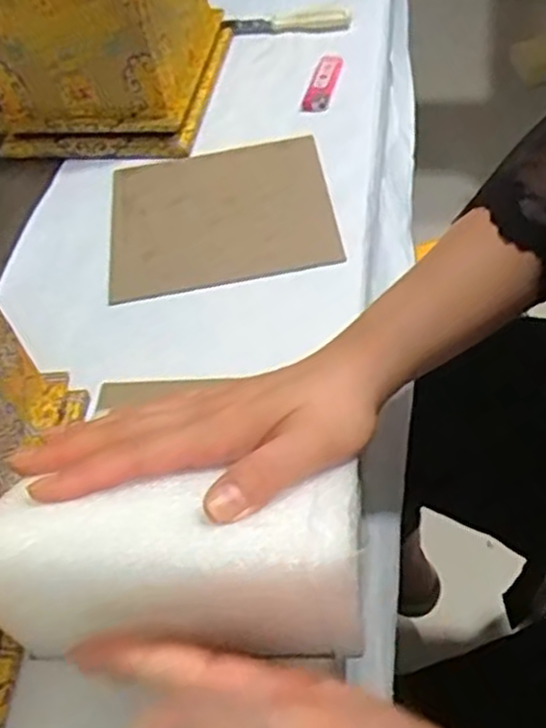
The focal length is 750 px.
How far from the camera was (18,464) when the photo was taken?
14.72 inches

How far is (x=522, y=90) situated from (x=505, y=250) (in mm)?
1773

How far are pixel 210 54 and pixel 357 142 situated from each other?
0.190 metres

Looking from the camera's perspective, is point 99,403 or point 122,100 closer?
point 99,403

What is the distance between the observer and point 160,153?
0.629 meters

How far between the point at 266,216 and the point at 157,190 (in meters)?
0.092

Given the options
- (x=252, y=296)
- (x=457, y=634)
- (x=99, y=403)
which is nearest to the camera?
(x=99, y=403)

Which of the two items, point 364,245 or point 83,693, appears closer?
point 83,693

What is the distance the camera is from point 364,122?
63.1 cm

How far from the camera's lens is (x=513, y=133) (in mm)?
1974

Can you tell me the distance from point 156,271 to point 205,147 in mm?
142

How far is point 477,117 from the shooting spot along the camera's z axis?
6.357ft

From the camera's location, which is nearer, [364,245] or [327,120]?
[364,245]

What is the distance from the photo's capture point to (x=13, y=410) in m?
0.405

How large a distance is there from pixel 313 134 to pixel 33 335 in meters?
0.283

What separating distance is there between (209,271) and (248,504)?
0.876 ft

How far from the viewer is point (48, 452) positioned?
37.5 cm

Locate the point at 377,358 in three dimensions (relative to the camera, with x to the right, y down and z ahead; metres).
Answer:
(0.053, -0.003, 0.379)

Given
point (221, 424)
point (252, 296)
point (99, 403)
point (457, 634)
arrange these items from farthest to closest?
point (457, 634)
point (252, 296)
point (99, 403)
point (221, 424)

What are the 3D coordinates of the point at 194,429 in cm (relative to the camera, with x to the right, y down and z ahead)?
(-3.7, 3.1, 36.6)

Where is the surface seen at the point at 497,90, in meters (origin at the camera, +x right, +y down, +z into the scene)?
(0.601, -0.734, 1.952)

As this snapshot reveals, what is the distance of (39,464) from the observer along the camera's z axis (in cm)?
37.3

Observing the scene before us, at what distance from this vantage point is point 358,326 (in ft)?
1.322
